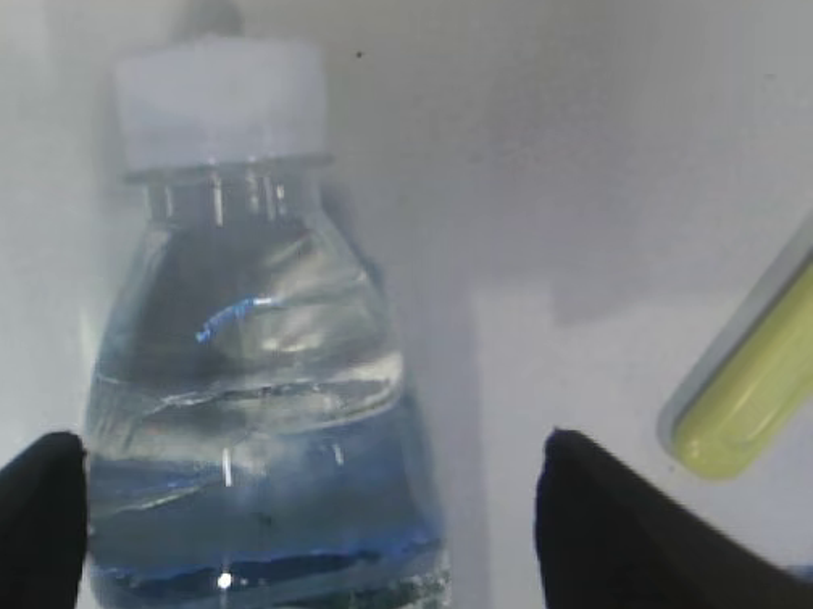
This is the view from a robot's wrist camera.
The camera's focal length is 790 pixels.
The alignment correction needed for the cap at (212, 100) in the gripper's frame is 1.4 centimeters left and 5.7 centimeters up.
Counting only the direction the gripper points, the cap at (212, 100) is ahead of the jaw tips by 1.1 centimeters.
